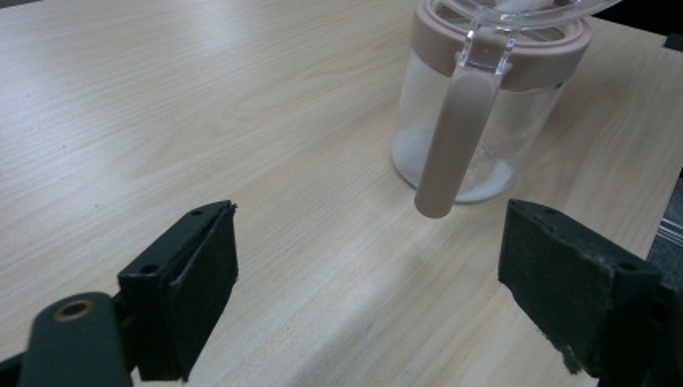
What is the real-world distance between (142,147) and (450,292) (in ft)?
0.67

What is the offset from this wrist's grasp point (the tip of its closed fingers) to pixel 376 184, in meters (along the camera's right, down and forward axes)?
(0.011, -0.013, 0.101)

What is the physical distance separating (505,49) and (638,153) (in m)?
0.20

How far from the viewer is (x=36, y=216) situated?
0.599 ft

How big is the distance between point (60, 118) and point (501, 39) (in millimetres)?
278

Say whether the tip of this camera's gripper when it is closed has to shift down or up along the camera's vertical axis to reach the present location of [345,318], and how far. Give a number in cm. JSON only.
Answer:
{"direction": "down", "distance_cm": 4.8}

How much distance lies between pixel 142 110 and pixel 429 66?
207 mm

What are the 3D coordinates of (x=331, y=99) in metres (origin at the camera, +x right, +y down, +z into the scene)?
(-0.008, -0.075, 0.278)

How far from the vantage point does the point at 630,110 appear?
28.5 centimetres

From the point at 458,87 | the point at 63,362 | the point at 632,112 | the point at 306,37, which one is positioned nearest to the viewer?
the point at 63,362

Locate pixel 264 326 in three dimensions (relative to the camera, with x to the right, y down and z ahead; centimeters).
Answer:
(-3.3, 5.7, 15.1)

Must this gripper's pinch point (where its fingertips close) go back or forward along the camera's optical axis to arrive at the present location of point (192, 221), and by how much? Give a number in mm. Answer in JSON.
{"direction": "back", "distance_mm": 32}

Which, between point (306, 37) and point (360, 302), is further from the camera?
point (306, 37)

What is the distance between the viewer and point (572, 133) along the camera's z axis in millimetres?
262

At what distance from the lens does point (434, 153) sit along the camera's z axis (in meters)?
0.15

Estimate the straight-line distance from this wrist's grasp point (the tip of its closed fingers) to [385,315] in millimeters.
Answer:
65

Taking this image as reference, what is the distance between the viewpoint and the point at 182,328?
2.63 inches

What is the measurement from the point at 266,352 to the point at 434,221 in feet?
0.36

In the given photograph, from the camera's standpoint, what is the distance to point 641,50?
14.13 inches

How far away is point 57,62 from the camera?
292 millimetres

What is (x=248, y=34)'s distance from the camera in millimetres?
352

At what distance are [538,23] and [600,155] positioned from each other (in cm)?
17.0

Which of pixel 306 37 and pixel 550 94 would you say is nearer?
pixel 550 94

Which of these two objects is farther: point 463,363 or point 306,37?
point 306,37

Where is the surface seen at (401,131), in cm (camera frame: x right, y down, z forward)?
(3.5, -3.6, 20.3)

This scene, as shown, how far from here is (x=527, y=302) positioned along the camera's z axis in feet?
0.28

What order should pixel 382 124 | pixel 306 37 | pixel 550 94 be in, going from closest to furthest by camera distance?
pixel 550 94 < pixel 382 124 < pixel 306 37
